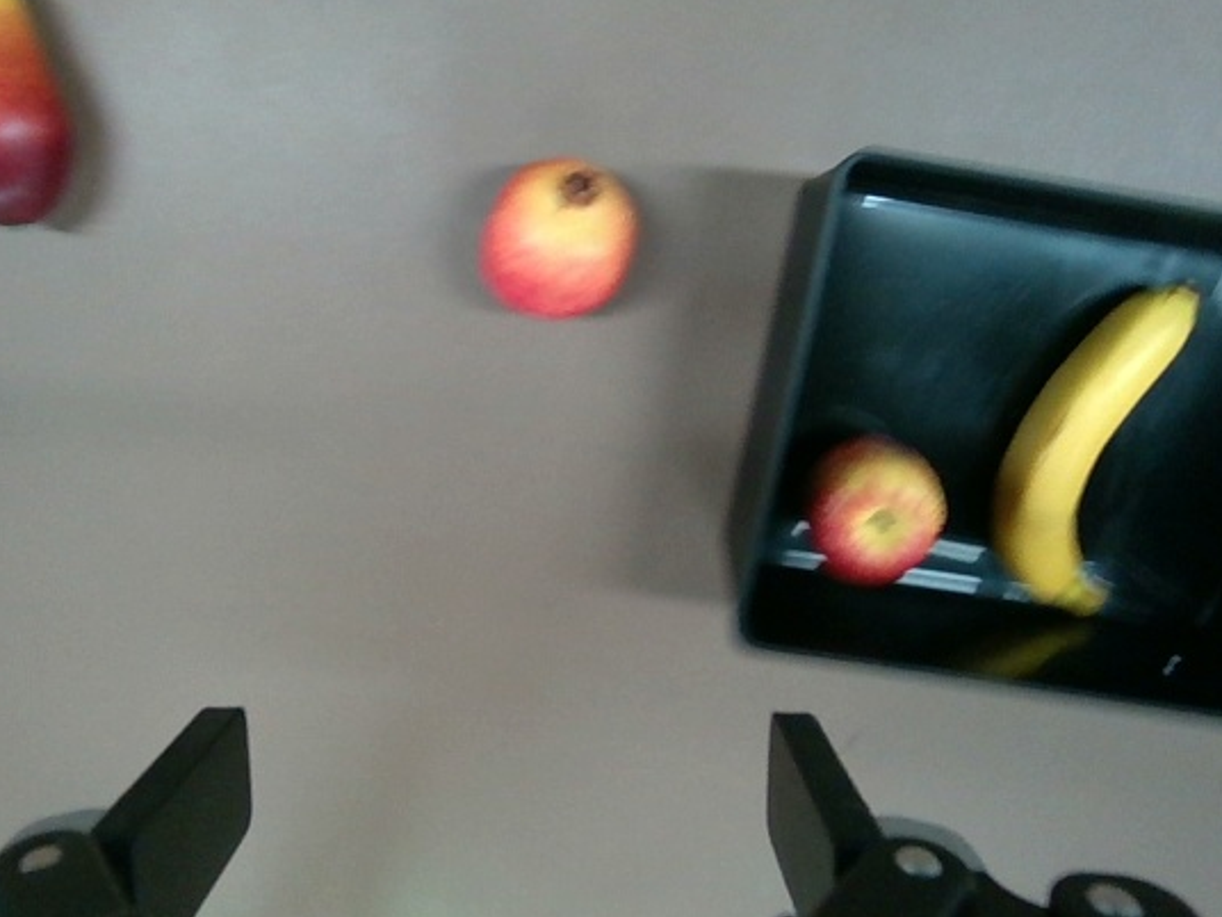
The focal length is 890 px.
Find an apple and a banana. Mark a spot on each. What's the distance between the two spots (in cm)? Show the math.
Apple: pixel (559, 242), depth ≈ 41.4 cm
Banana: pixel (1086, 402), depth ≈ 46.1 cm
Offset across the image ≈ 28.6 cm
Depth offset = 46.1 − 41.4 = 4.7 cm
Straight-line distance = √(offset across the image² + depth offset²) = √(28.6² + 4.7²) = 29.0 cm
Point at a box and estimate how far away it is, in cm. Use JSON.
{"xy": [938, 283], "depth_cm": 48.7}
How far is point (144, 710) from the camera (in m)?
0.575
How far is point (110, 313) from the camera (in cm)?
50.4
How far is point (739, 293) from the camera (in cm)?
49.2
